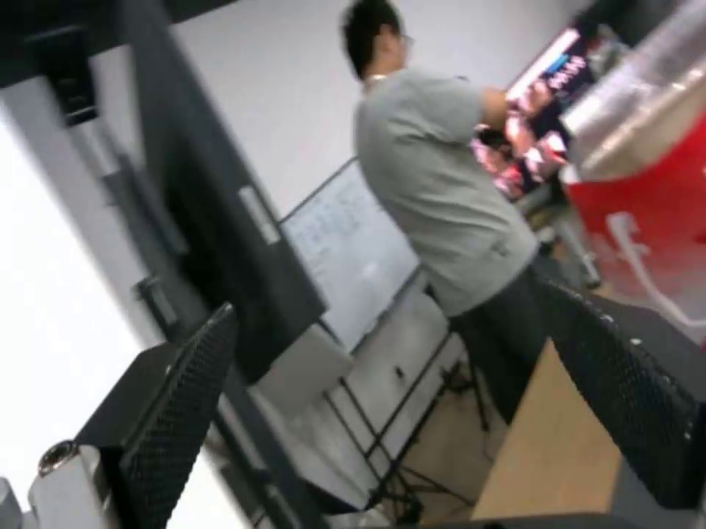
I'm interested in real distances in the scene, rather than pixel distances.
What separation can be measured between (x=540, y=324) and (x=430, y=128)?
0.56 metres

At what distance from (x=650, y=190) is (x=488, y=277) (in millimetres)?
701

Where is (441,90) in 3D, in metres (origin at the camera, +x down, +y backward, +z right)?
(-0.396, -1.062, 0.259)

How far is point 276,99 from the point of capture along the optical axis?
2976mm

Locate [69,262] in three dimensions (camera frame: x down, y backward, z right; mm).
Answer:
(-6, -474, -383)

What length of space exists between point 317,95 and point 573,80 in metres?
2.20

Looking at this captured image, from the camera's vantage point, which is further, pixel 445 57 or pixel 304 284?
pixel 445 57

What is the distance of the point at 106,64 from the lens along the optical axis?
2.47m

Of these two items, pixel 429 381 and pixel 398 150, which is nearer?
pixel 398 150

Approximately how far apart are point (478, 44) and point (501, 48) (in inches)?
12.31

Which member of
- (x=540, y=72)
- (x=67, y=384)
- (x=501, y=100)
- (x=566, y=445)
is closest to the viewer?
(x=67, y=384)

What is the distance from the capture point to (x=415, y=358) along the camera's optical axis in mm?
2946

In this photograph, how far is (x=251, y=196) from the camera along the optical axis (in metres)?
0.54

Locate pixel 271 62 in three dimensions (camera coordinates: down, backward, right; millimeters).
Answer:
(-1307, -3020, -701)

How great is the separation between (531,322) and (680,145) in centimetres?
76.7

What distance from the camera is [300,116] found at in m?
3.02

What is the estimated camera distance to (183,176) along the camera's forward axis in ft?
1.95

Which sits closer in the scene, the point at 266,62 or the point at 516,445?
the point at 516,445

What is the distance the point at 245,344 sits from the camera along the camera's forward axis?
66.4 centimetres

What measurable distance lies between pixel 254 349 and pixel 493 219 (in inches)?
31.44

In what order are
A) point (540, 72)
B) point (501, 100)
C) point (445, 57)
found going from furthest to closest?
1. point (445, 57)
2. point (540, 72)
3. point (501, 100)

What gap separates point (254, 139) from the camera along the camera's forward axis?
2.84 m

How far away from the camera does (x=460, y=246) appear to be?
44.50 inches
